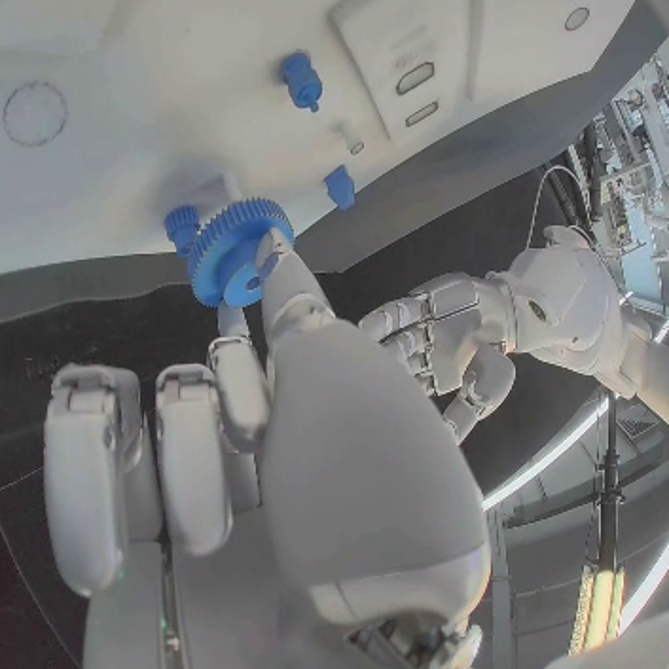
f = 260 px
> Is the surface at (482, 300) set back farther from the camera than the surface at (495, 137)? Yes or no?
No.
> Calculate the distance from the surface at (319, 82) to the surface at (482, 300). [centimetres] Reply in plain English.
The segment joining the surface at (319, 82) and the surface at (482, 300) has a length of 16.6 centimeters.
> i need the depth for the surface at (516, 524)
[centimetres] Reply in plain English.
In camera coordinates, the surface at (516, 524) has a depth of 236.9 centimeters.
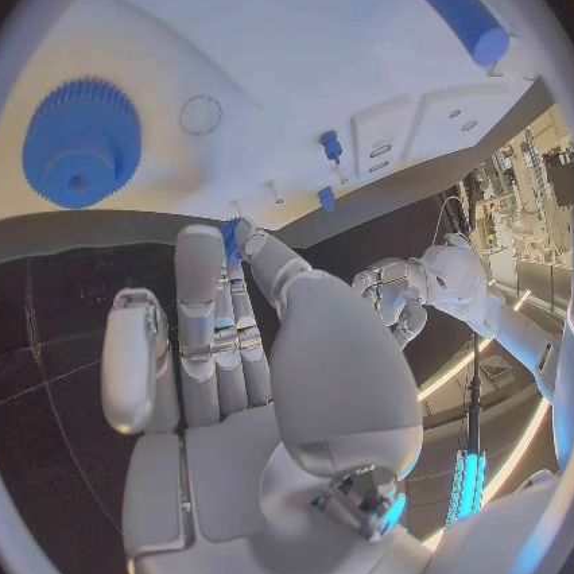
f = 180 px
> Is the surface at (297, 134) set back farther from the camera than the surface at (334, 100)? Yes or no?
Yes.
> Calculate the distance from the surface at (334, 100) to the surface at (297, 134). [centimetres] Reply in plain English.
The segment joining the surface at (334, 100) and the surface at (297, 134) has a length of 3.5 centimeters.
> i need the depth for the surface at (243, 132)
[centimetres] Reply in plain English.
In camera coordinates, the surface at (243, 132) has a depth of 10.1 centimeters.
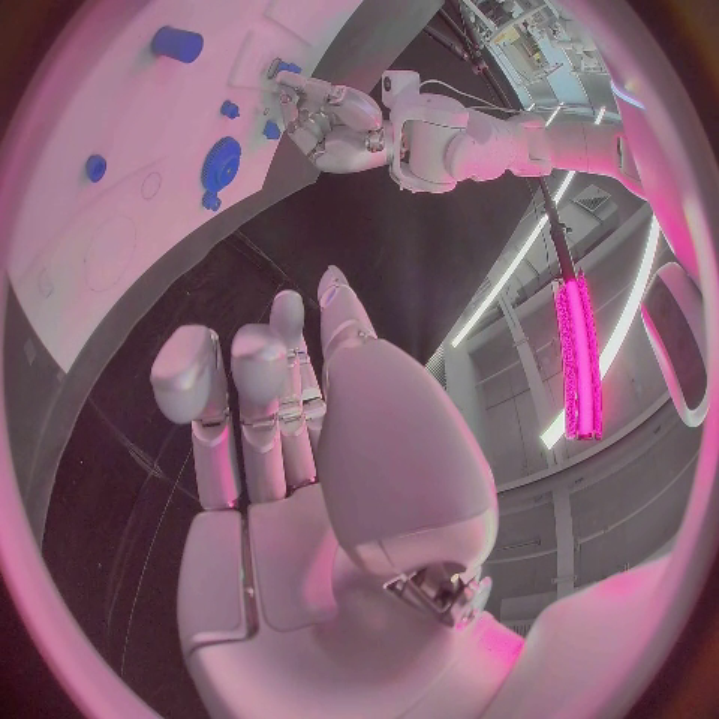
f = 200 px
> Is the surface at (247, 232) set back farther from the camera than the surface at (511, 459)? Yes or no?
No.
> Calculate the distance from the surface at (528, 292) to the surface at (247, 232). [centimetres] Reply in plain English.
The segment joining the surface at (528, 292) and the surface at (247, 232) has a length of 373.7 centimeters.
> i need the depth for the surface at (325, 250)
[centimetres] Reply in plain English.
In camera coordinates, the surface at (325, 250) has a depth of 97.9 centimeters.
